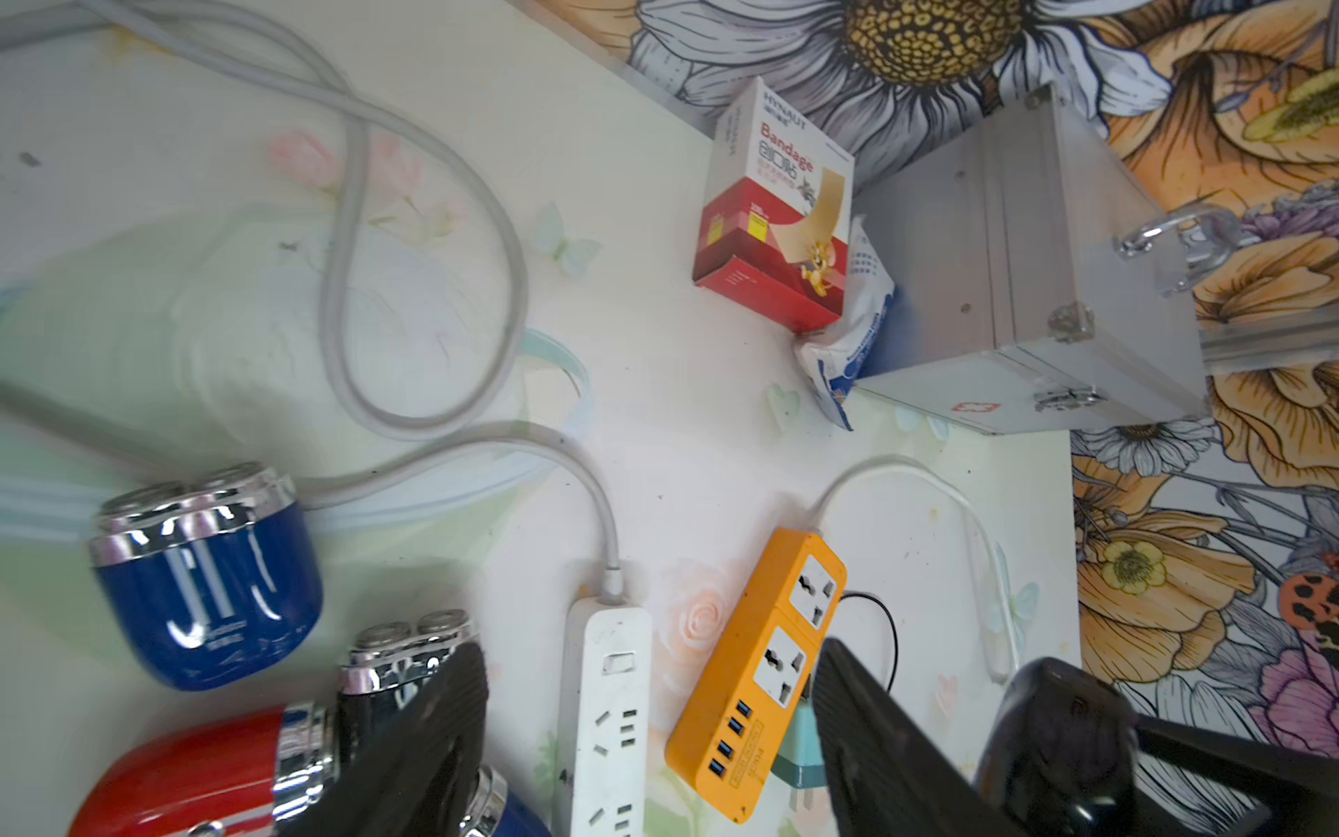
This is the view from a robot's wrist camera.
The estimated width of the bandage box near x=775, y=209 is 4.5 inches.
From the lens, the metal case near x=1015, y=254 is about 11.6 inches away.
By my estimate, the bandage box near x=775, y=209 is 12.6 inches from the camera.
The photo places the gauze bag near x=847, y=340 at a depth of 13.1 inches.
